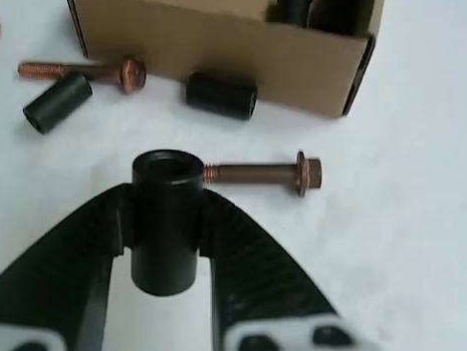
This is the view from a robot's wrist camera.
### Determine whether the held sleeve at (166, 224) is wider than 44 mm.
no

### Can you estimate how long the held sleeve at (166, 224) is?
44 mm

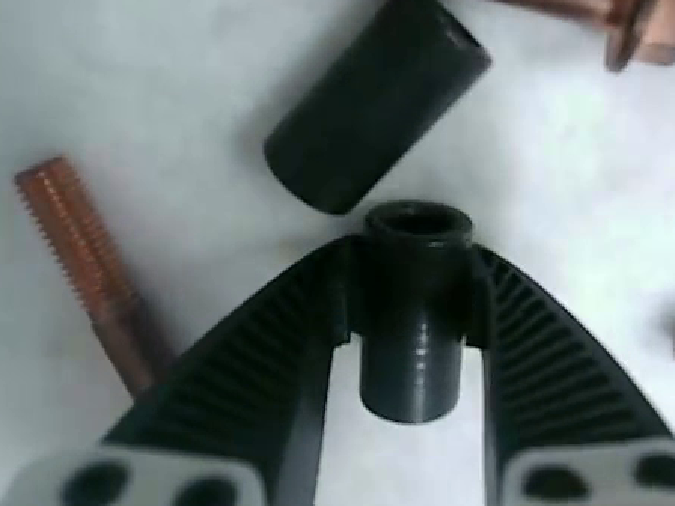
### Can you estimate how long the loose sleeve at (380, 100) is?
36 mm

